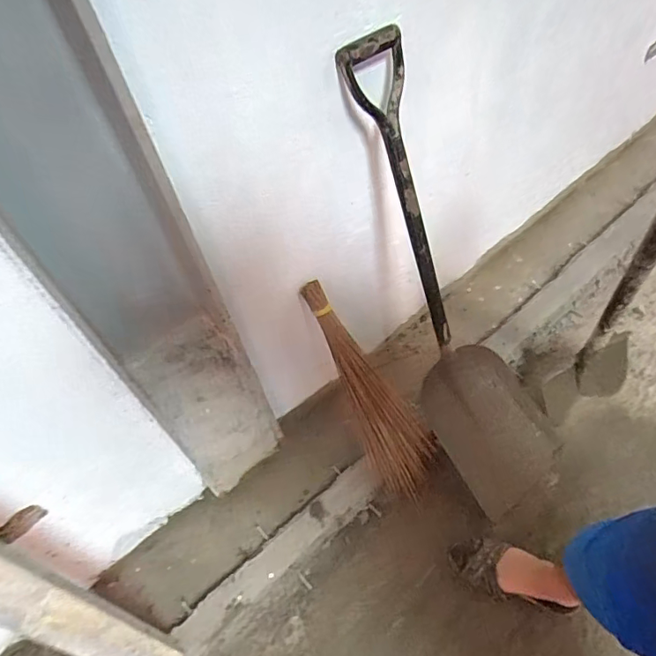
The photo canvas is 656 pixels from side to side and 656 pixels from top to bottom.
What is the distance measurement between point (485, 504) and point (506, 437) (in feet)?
0.559

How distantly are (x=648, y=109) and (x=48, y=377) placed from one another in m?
2.090

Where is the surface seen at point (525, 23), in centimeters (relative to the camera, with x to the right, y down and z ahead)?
(43.9, -67.9, 115.3)

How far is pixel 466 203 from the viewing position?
1.443 meters

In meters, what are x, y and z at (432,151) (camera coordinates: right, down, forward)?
(0.244, -0.414, 1.210)

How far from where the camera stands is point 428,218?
137.0cm

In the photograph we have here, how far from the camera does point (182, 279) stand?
92.2cm

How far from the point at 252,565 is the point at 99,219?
823mm

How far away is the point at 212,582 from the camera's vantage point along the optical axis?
48.44 inches

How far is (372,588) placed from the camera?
117.7cm

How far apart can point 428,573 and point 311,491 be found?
334 millimetres

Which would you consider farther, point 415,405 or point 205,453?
point 415,405

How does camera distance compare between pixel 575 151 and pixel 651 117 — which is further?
pixel 651 117

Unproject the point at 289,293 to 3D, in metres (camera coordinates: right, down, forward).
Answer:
(-0.081, -0.074, 1.098)

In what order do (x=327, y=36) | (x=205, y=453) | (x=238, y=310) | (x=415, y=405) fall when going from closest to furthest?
1. (x=327, y=36)
2. (x=238, y=310)
3. (x=205, y=453)
4. (x=415, y=405)

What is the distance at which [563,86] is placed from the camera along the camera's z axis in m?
1.433

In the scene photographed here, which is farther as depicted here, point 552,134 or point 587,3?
point 552,134

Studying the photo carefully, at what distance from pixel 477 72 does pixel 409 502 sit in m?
1.005

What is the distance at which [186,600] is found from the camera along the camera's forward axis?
121.4cm

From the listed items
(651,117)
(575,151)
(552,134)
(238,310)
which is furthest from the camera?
(651,117)

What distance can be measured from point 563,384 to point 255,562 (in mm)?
885

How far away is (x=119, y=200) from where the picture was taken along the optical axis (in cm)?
76.5

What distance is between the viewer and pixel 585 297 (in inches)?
60.14
